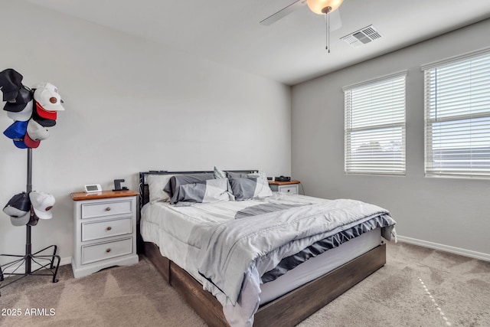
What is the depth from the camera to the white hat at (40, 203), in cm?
208.0
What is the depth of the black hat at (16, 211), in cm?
201.6
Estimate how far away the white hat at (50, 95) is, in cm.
209.4
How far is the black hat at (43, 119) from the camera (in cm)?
213.5
